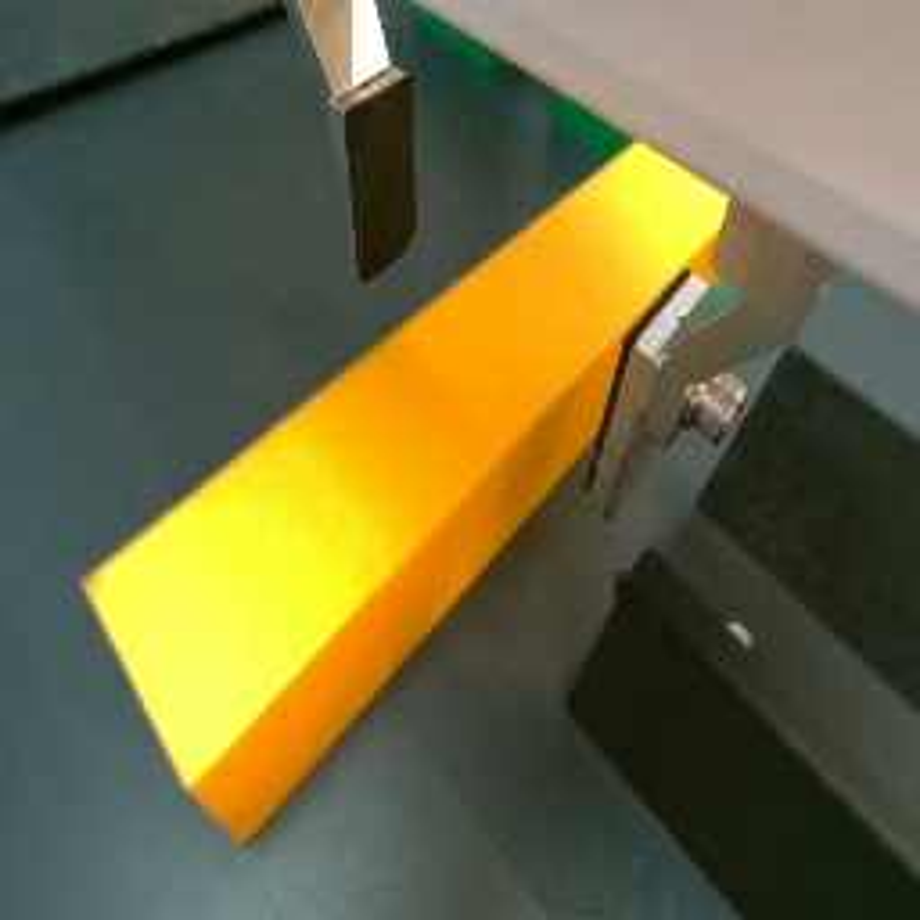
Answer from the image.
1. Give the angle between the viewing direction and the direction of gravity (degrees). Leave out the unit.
38
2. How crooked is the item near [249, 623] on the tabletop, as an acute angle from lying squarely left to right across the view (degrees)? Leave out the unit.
45
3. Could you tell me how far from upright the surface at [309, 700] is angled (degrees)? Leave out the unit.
0
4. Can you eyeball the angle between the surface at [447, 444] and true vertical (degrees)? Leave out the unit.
90
